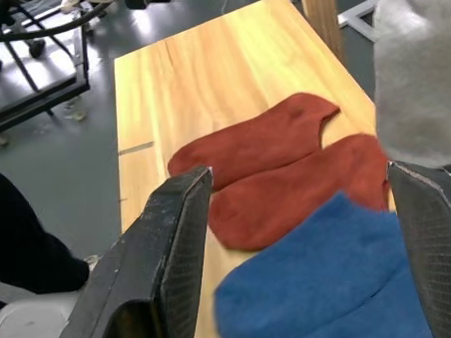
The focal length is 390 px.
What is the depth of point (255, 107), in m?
0.47
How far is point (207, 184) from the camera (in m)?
0.10
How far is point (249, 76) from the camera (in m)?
0.52
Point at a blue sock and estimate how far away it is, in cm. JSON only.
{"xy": [340, 256], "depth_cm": 30.2}
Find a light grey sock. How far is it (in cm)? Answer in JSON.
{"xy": [446, 40], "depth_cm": 23.9}
